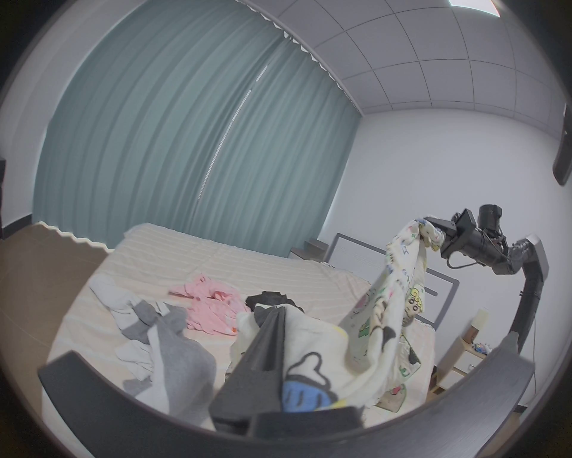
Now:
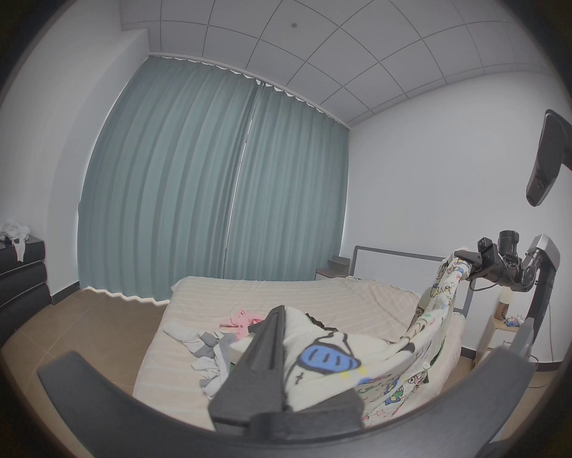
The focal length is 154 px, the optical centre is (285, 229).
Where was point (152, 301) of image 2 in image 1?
[103, 246]
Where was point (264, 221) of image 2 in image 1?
[249, 181]
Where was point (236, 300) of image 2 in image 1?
[197, 262]
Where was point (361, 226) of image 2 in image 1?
[348, 215]
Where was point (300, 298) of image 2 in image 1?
[274, 274]
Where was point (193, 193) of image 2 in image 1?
[176, 127]
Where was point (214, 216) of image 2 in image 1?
[192, 159]
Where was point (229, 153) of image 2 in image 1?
[230, 94]
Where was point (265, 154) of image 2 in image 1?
[269, 108]
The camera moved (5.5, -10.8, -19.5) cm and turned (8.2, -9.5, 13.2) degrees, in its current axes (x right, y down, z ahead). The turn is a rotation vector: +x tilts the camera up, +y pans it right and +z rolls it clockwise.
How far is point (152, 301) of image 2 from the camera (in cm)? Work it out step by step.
Same point in image 1: (103, 246)
Lens distortion: too large to triangulate
Estimated depth: about 120.0 cm
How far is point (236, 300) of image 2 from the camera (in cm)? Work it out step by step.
Same point in image 1: (197, 262)
Lens distortion: too large to triangulate
Estimated depth: about 93.2 cm
